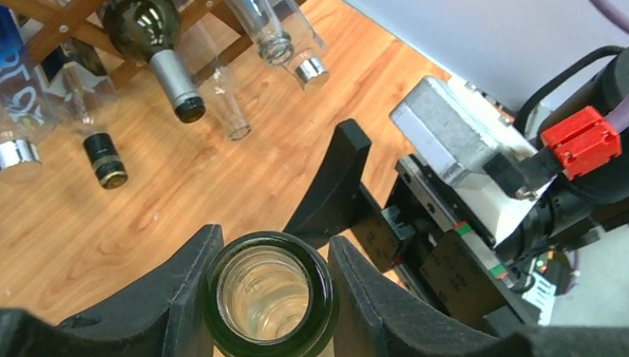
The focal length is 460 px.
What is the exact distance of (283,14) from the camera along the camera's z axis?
494 mm

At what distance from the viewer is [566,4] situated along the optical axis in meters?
0.735

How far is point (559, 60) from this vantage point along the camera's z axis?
0.799 metres

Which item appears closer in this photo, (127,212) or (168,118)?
(127,212)

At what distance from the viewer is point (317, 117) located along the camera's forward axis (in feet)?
2.189

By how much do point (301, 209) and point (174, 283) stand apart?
0.178 metres

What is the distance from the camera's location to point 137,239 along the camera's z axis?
49.4 centimetres

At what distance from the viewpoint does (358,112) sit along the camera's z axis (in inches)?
27.54

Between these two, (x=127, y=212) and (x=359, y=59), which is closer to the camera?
(x=127, y=212)

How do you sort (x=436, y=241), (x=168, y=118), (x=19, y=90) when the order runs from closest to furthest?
(x=436, y=241) < (x=19, y=90) < (x=168, y=118)

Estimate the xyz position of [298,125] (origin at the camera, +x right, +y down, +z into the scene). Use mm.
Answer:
(-25, -75, 649)

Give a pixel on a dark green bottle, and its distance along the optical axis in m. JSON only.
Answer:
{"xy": [138, 24], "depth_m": 0.424}

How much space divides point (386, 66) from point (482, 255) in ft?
1.990

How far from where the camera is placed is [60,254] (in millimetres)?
457

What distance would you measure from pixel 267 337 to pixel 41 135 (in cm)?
33.7

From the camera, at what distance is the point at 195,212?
0.533 metres

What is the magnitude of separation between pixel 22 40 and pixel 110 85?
9.7 cm

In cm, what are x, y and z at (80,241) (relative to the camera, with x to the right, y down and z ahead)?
(-25.3, 6.8, 47.1)
